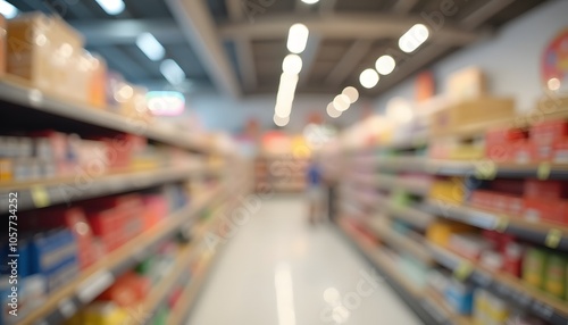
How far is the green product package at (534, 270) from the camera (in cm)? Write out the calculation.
Edge pixels: (536, 248), (532, 285)
Actual size ≈ 22.6 cm
Size in pixels = √((536 - 532)² + (285 - 248)²) = 37 px
Focal length ≈ 310 px
Distance from the camera = focal length × actual size / size in pixels = 310 × 22.6 / 37 = 189.4 cm
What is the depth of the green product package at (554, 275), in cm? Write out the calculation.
Edge pixels: (556, 253), (554, 295)
Actual size ≈ 23.5 cm
Size in pixels = √((556 - 554)² + (295 - 253)²) = 42 px
Distance from the camera = focal length × actual size / size in pixels = 310 × 23.5 / 42 = 173.5 cm
